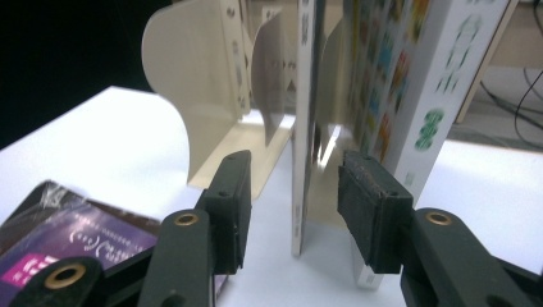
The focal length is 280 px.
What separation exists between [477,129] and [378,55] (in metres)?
1.610

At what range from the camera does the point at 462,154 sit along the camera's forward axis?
0.331 meters

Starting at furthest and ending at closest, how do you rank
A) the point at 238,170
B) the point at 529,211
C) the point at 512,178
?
the point at 512,178 → the point at 529,211 → the point at 238,170

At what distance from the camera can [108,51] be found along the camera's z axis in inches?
53.09

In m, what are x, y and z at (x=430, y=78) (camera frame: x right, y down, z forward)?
(0.062, -0.029, 0.107)

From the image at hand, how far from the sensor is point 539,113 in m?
1.490

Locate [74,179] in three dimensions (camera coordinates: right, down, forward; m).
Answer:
(-0.237, 0.031, 0.333)

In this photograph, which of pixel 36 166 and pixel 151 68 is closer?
pixel 151 68

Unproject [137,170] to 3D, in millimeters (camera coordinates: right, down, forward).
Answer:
(-163, 20, 339)

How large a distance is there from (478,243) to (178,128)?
15.49 inches

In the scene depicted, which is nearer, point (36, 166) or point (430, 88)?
point (430, 88)

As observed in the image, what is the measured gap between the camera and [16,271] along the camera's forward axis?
0.230m

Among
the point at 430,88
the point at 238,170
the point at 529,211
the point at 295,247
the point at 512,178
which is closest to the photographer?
the point at 238,170

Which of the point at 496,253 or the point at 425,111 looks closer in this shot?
the point at 425,111

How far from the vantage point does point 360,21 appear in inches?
9.03

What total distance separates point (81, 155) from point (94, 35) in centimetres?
118.4

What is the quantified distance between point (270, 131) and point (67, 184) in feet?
0.819

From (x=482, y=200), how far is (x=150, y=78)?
0.338 metres

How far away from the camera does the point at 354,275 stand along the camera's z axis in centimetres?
22.6

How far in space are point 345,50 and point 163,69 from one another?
0.179m

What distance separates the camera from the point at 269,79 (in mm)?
298

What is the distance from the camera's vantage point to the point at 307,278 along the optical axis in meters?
0.228

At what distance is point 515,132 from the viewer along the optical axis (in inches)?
55.30
